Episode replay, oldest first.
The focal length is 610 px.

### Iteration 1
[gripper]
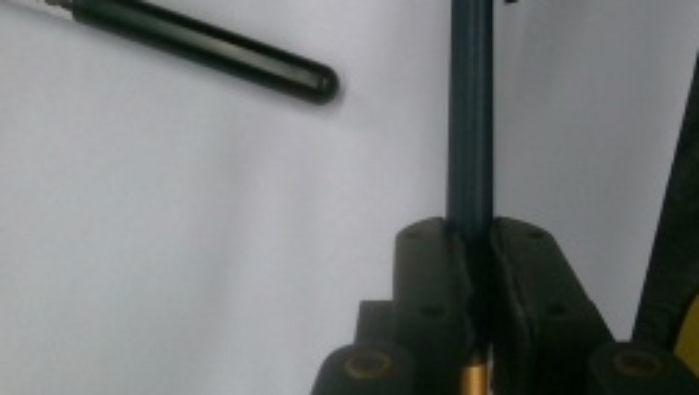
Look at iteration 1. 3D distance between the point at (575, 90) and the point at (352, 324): 3.9 in.

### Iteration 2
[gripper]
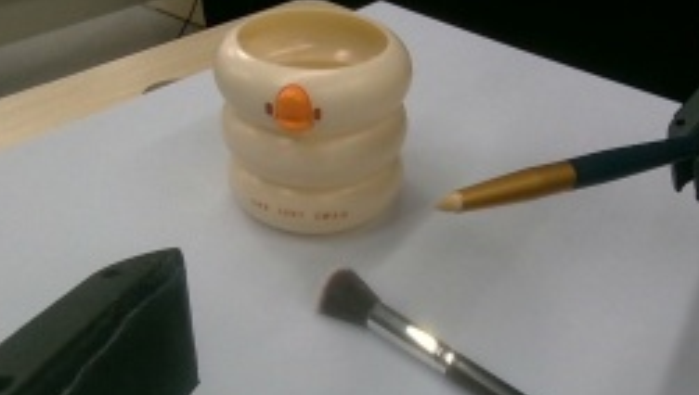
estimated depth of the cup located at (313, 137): 11.9 in.
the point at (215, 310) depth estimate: 11.8 in.
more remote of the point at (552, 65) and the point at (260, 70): The point at (552, 65).
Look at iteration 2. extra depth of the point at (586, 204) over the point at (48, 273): 2.3 in.
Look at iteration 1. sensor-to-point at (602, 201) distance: 7.1 in.

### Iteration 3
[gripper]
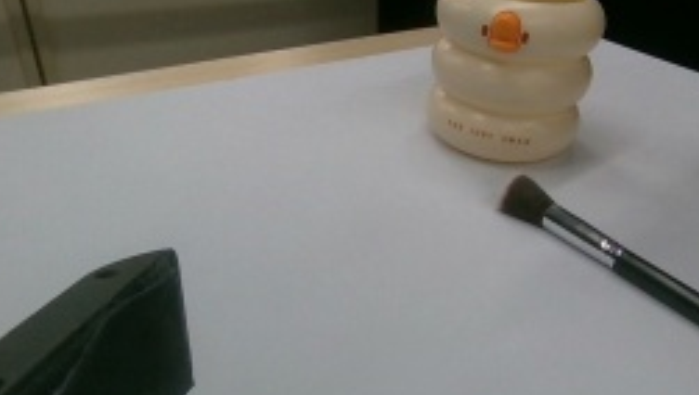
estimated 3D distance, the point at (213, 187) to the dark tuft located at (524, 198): 6.6 in.
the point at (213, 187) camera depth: 13.3 in.
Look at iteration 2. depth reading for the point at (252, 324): 11.5 in.
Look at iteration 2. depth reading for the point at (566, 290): 12.4 in.
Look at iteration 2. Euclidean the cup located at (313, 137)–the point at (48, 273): 5.9 in.
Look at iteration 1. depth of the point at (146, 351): 6.6 in.
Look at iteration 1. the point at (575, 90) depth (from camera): 7.3 in.
